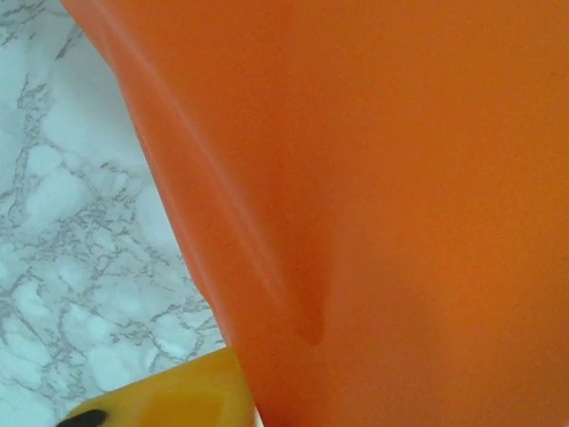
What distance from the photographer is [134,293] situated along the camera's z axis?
0.156m

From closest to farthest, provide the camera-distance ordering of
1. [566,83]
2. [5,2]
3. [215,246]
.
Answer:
[566,83]
[215,246]
[5,2]

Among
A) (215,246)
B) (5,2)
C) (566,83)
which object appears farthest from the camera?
(5,2)

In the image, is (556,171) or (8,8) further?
(8,8)

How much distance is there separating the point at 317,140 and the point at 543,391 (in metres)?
0.075

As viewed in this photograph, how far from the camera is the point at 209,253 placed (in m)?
0.119

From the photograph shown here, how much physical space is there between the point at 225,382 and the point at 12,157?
5.33 inches

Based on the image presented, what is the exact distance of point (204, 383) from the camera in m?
0.074

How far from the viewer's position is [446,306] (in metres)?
0.101

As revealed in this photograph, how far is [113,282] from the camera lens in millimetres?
159

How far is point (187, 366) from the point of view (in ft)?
0.262

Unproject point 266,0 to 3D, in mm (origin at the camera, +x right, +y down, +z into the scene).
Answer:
(-4, -50, 103)

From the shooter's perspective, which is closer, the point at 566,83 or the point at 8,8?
the point at 566,83

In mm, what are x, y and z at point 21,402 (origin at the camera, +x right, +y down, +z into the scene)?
(-123, 88, 211)

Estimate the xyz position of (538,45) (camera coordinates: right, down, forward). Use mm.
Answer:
(47, -31, 84)

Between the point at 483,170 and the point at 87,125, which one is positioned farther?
the point at 87,125

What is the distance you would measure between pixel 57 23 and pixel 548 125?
0.137m

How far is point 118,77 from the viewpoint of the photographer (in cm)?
13.0

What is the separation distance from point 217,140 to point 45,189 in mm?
84

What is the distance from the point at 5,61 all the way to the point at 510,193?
160 mm

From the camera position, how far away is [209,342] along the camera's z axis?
0.148 m

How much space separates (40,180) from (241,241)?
0.092 meters

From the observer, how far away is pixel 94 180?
14.9cm
